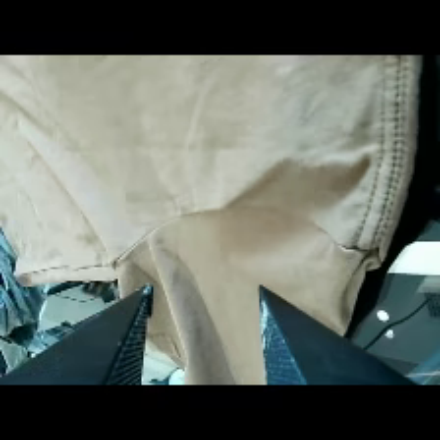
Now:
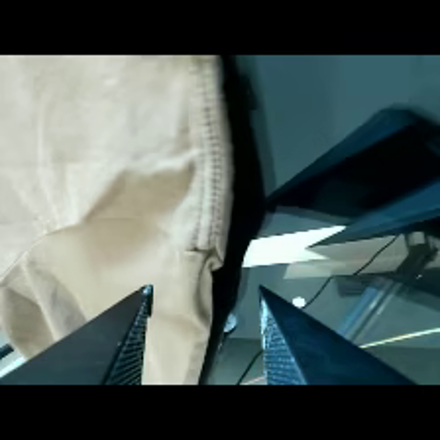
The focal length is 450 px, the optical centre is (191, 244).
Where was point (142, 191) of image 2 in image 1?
[300, 183]
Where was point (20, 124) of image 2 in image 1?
[175, 107]
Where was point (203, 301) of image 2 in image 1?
[348, 299]
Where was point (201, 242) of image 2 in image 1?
[363, 241]
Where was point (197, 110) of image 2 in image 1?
[385, 105]
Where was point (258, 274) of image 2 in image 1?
[414, 281]
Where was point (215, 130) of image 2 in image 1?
[401, 127]
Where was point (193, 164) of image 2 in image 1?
[368, 160]
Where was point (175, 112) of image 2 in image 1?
[357, 105]
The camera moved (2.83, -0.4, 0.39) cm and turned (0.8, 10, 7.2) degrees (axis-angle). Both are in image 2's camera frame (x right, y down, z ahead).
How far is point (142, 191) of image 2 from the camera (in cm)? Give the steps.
In image 1: (300, 183)
Lens distortion: small
Without the rotation = (300, 183) rotated by (-0.8, -10, -7.2) degrees = (212, 183)
Shift in x = 212 − 142 = 70 px
Pixels from centre = 212 − 191 = 21 px
Depth = (focal length × move right − pixels from centre × move ahead) ÷ shift = (450 × 2.83 − 21 × 0.39) ÷ 70 = (1273.5 − 8.19) ÷ 70 = 1265.31 ÷ 70 = 18.1 cm
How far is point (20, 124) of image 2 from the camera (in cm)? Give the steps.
In image 1: (175, 107)
Lens distortion: small
Without the rotation = (175, 107) rotated by (-0.8, -10, -7.2) degrees = (78, 119)
Shift in x = 78 − 20 = 58 px
Pixels from centre = 78 − 191 = -113 px
Depth = (focal length × move right − pixels from centre × move ahead) ÷ shift = (450 × 2.83 − (-113) × 0.39) ÷ 58 = (1273.5 − (-44.07)) ÷ 58 = 1317.57 ÷ 58 = 22.7 cm
